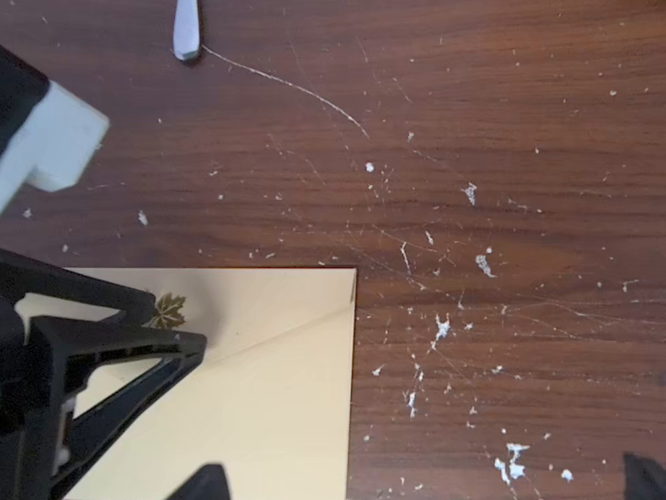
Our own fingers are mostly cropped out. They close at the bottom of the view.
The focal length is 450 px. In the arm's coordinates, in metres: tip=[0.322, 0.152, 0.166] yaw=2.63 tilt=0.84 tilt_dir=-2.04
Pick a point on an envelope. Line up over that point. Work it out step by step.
Envelope: pixel (254, 413)
Spot straight below the gripper: (416, 449)
Gap right in the image ~ -0.087 m
Gap up in the image ~ 0.016 m
Image right, in the arm's axes = (cos(yaw), sin(yaw)) = (cos(2.63), sin(2.63)) = (-0.872, 0.490)
Image up, in the arm's axes = (-sin(yaw), cos(yaw)) = (-0.490, -0.872)
Move = gap right * image right + gap up * image up = -0.087 * (-0.872, 0.490) + 0.016 * (-0.490, -0.872) = (0.068, -0.057) m
Target = tip + move = (0.322, 0.152) + (0.068, -0.057) = (0.390, 0.095) m
Length of the move = sqrt(0.068**2 + (-0.057)**2) = 0.089 m
Lined up already (within 0.02 m)? 0.089 >= 0.02, so no
